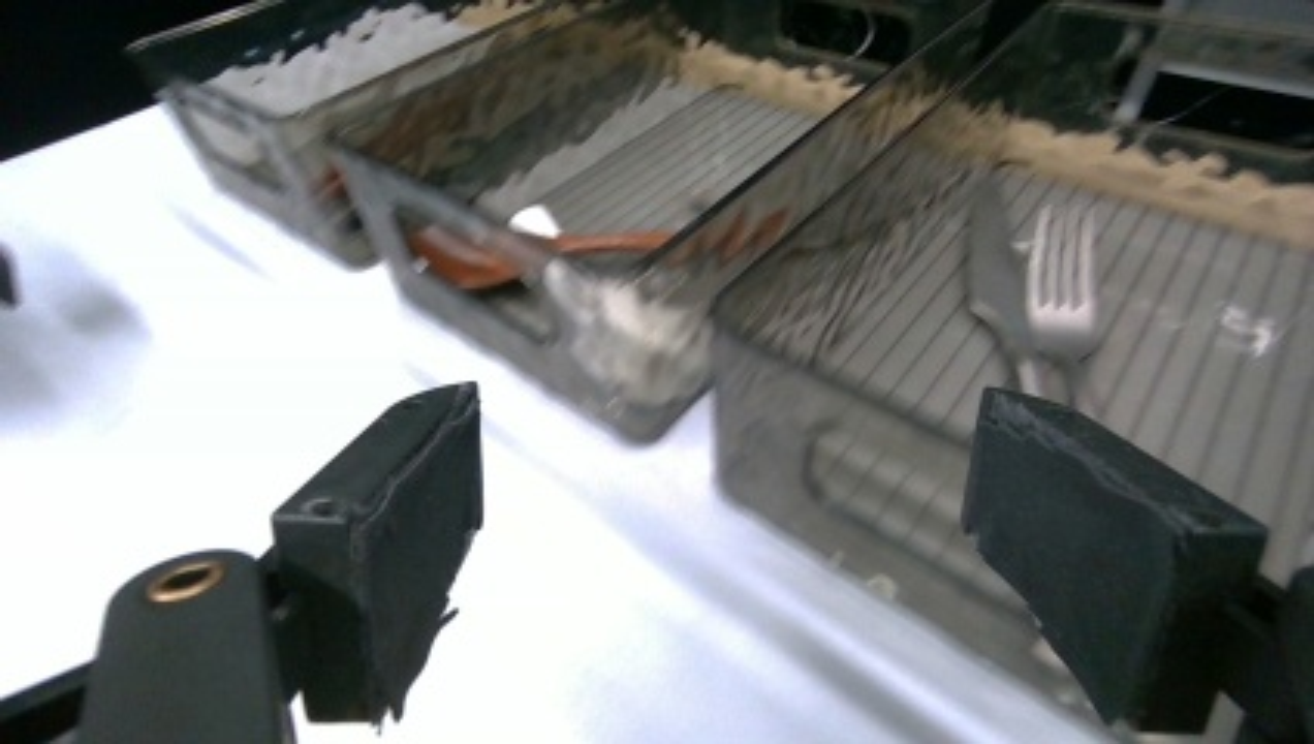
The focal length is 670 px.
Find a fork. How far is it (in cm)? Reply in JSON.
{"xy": [1061, 261], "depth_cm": 27.9}
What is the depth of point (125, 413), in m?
0.266
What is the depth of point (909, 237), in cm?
27.3
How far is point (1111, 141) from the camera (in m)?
0.308
